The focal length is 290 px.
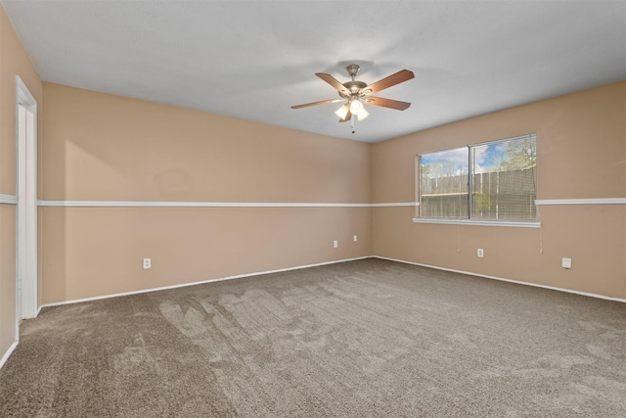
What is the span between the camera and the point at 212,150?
165 inches

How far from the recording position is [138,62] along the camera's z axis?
9.03 feet

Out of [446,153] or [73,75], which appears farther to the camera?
[446,153]

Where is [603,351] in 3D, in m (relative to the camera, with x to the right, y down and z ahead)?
(2.09, 1.02, 2.10)

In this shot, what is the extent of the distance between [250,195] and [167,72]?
2.04m

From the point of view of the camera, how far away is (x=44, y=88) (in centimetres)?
314

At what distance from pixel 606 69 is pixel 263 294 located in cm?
430

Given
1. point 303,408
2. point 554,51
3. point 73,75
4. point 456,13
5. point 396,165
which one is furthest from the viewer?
point 396,165

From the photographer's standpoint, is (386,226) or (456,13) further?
(386,226)

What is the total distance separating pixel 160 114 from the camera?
12.5ft

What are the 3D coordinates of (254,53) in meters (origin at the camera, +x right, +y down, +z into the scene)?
(-0.51, -1.38, 2.59)

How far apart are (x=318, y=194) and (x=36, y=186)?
147 inches

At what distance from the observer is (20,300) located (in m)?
2.62

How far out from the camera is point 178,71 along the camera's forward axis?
2.94 meters

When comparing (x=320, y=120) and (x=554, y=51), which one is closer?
(x=554, y=51)

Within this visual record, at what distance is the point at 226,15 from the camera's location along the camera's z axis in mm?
2074

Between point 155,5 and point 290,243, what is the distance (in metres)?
3.64

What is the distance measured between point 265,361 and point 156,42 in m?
2.64

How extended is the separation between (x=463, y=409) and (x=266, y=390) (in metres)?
1.06

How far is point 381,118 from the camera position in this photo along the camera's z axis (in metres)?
4.42

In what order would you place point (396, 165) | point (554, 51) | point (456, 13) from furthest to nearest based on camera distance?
point (396, 165) → point (554, 51) → point (456, 13)

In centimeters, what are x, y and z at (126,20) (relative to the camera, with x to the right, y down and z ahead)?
(-136, -138, 214)

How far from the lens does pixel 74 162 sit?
10.8 ft
